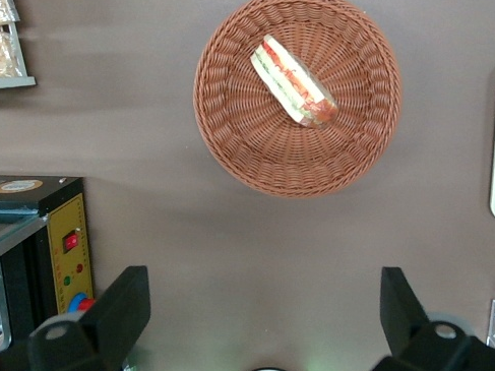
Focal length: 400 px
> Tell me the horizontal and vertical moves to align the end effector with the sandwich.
right 8 mm / up 76 mm
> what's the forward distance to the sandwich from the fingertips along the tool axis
358 mm
